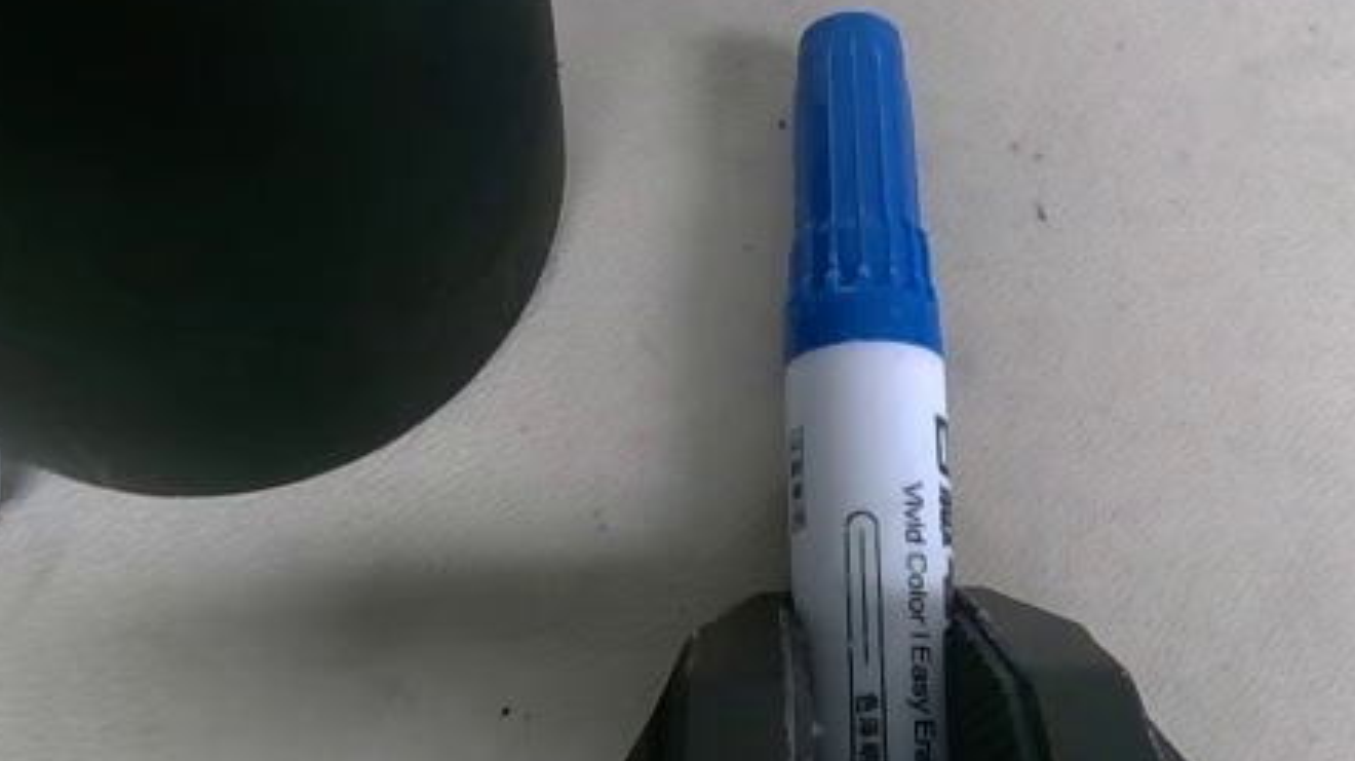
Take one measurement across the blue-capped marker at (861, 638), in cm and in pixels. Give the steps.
Physical size ≈ 1.0 cm
Opposite edges: (808, 641), (943, 634)
Apparent size = √((943 − 808)² + (641 − 634)²) = 135 px
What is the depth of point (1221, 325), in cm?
12.0
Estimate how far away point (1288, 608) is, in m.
0.11
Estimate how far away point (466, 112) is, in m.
0.09
